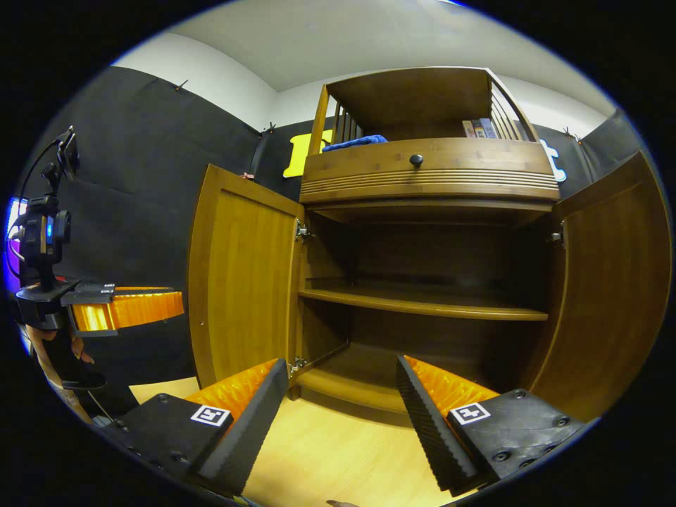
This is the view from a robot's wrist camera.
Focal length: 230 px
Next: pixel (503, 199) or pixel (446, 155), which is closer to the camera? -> pixel (503, 199)
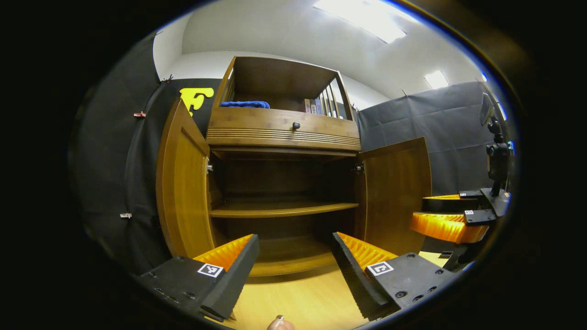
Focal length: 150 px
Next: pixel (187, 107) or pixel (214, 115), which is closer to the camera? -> pixel (214, 115)
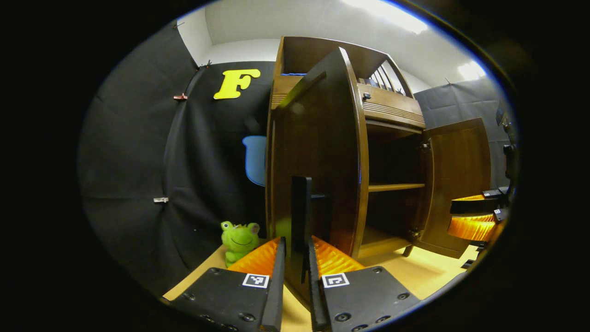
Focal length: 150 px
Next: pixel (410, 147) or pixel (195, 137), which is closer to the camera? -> pixel (410, 147)
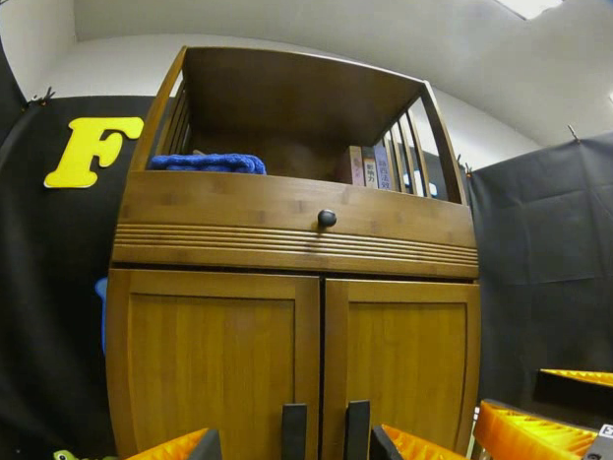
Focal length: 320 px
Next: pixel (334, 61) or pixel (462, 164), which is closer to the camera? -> pixel (334, 61)
